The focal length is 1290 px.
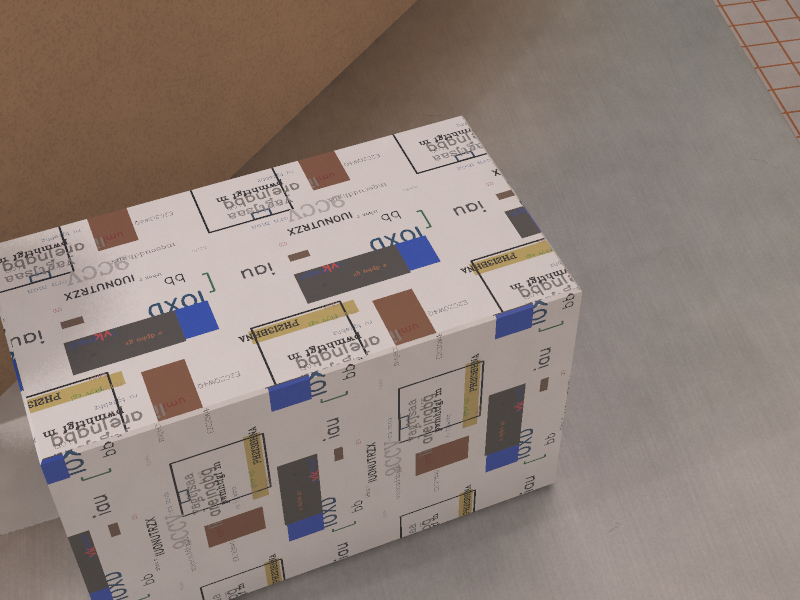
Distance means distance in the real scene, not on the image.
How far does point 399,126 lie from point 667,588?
0.197 metres

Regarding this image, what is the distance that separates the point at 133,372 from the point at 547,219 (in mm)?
185

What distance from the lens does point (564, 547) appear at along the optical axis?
0.344m

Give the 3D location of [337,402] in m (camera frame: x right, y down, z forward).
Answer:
(-0.014, 0.023, 0.292)

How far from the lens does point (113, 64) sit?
1.190 feet

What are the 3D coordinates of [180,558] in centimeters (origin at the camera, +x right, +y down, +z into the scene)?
(-5.3, 6.2, 31.2)

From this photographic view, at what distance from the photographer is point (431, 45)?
49.1cm

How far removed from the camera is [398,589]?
33.6 cm

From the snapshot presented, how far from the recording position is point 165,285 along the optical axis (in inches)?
11.79

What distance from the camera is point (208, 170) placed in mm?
428

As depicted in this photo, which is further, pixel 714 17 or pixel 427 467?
pixel 714 17

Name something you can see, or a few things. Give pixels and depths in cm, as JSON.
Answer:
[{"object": "box", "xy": [290, 364], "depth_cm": 28.3}]

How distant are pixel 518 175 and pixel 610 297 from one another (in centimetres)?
6.2

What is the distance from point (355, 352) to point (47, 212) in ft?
0.409

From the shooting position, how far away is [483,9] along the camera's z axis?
1.659 feet

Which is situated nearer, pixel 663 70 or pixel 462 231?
pixel 462 231

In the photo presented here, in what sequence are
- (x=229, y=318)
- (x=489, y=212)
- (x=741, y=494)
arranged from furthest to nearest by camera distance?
1. (x=741, y=494)
2. (x=489, y=212)
3. (x=229, y=318)

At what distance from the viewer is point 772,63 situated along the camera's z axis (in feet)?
5.144
